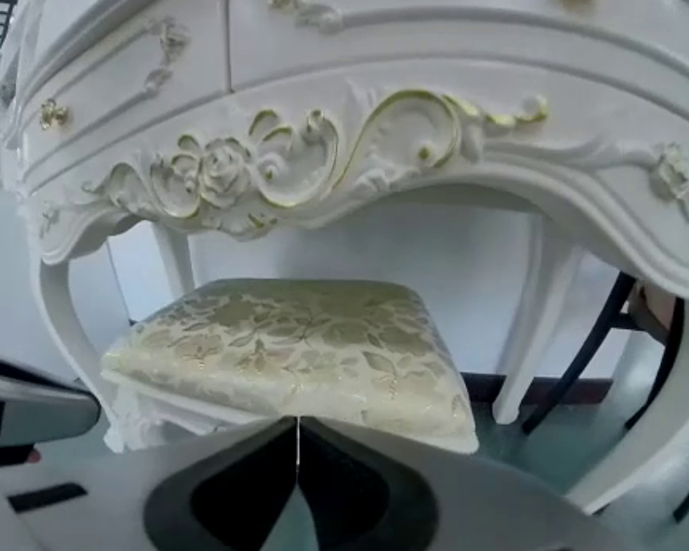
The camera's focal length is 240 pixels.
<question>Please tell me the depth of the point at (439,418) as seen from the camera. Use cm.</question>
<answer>The point at (439,418) sits about 14.3 centimetres away.</answer>
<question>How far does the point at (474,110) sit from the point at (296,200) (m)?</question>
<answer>Close to 0.096 metres.</answer>
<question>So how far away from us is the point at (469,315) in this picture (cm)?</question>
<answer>Its depth is about 57.0 centimetres.</answer>
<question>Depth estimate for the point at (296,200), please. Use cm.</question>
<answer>Around 12.5 centimetres.</answer>
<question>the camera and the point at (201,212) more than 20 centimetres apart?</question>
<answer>no</answer>
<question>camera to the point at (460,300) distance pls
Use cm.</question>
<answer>Depth: 56.3 centimetres.</answer>
